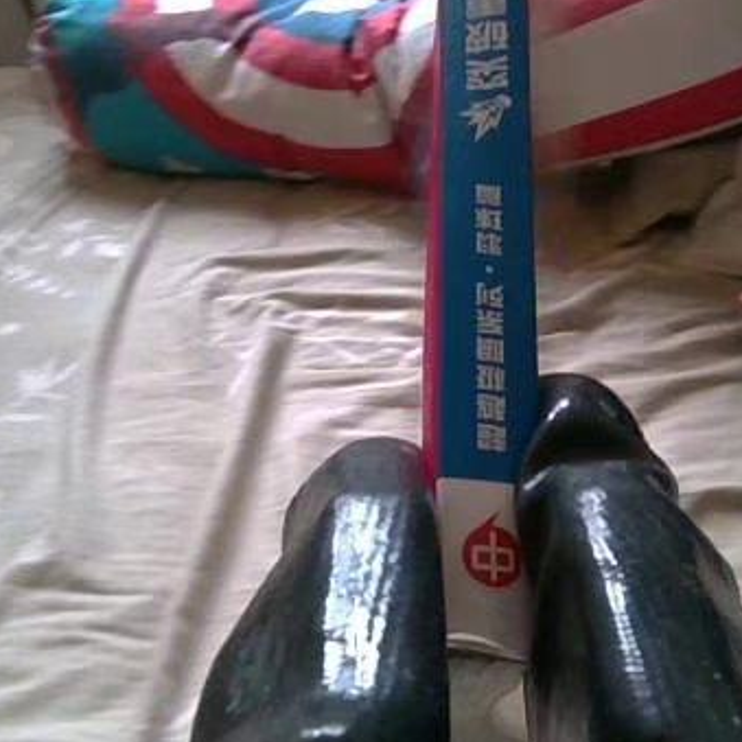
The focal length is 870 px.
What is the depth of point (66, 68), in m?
0.961
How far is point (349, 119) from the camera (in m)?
0.877
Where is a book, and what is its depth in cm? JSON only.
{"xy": [482, 233], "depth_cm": 9.7}
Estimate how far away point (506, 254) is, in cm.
9.6
